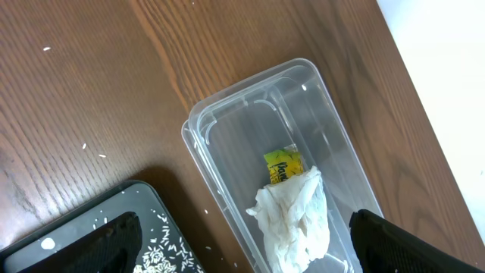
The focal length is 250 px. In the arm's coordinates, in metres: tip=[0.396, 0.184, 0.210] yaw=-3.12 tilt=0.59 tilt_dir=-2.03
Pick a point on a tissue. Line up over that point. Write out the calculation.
Tissue: at (289, 211)
Spot straight below the gripper: (189, 174)
Offset right in the image ≈ 0.114 m
Offset up in the image ≈ -0.043 m
Image right, in the arm's axes = (cos(yaw), sin(yaw)) = (cos(-3.12), sin(-3.12)) = (-1.000, -0.022)
Image up, in the arm's axes = (-sin(yaw), cos(yaw)) = (0.022, -1.000)
Move = offset right × image right + offset up × image up = 0.114 × (-1.000, -0.022) + (-0.043) × (0.022, -1.000) = (-0.115, 0.040) m
Target = tip + move = (0.396, 0.184) + (-0.115, 0.040) = (0.281, 0.224) m
Distance to move = √((-0.115)² + 0.040²) = 0.122 m
Lined up before the move (within 0.02 m)? 0.122 ≥ 0.02, so no
